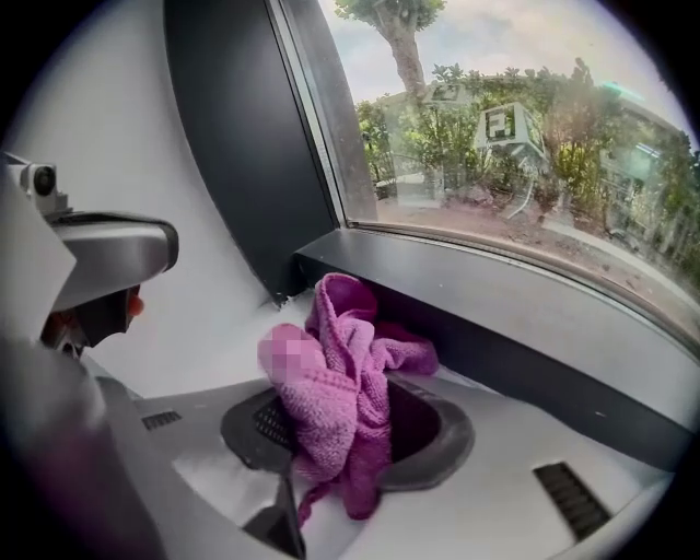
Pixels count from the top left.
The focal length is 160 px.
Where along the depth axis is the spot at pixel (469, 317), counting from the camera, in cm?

about 7 cm

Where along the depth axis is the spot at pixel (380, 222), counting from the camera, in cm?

about 18 cm

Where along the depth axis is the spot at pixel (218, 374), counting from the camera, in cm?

about 14 cm

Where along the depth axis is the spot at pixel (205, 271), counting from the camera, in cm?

about 15 cm

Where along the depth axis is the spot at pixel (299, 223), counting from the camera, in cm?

about 17 cm

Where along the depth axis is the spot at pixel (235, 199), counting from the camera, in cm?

about 12 cm

